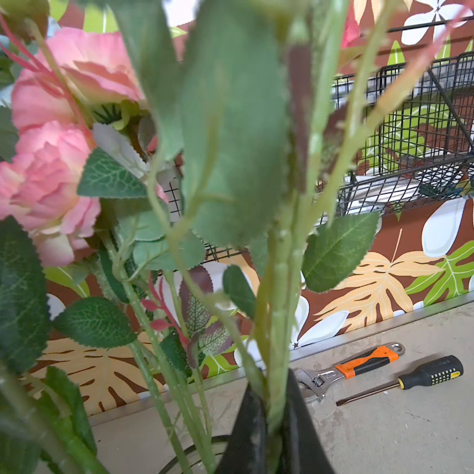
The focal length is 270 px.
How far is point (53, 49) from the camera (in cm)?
11.6
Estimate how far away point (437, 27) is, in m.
0.346
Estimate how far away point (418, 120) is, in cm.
38.8
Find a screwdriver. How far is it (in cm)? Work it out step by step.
Location: (442, 369)
Opposite edges: (336, 403), (461, 363)
Apparent span = √((461 - 336)² + (403 - 363)²) = 131 px
Actual span ≈ 19.0 cm
Distance = focal length × actual span / apparent span = 270 × 19.0 / 131 = 39.2 cm
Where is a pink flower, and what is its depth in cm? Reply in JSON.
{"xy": [32, 185], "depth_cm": 10.8}
